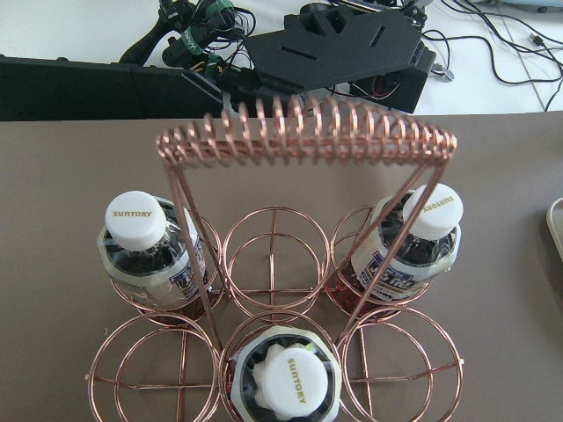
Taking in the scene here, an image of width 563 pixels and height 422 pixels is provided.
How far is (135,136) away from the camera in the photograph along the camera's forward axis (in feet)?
1.671

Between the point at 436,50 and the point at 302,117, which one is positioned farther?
the point at 436,50

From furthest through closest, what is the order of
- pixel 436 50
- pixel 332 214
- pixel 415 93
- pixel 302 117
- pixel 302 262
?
1. pixel 436 50
2. pixel 415 93
3. pixel 332 214
4. pixel 302 262
5. pixel 302 117

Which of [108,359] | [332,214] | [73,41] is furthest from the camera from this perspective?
[73,41]

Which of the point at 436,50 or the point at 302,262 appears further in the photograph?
the point at 436,50

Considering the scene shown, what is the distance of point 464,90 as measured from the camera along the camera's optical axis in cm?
71.8

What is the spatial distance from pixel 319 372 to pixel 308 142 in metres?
0.121

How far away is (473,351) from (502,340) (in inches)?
1.36

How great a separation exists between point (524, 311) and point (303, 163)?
29.5 cm

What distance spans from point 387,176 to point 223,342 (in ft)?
0.899

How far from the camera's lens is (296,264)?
0.445 metres

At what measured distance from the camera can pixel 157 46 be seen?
2.234 feet

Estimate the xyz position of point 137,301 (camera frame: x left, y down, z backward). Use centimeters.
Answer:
(10.6, 6.5, -30.2)

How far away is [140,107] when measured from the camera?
54.9 centimetres

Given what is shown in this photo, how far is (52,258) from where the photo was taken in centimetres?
43.1

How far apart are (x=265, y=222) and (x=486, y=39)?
62.1 centimetres

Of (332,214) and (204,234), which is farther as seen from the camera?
(332,214)

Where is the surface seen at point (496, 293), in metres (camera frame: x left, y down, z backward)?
(-0.232, 0.087, -0.443)

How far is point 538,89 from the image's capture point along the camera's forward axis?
727mm

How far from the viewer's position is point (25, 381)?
37.7 centimetres

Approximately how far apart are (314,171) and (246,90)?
0.514 feet

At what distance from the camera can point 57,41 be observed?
0.710 metres

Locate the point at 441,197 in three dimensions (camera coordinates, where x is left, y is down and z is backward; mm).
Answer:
(-93, -9, -239)
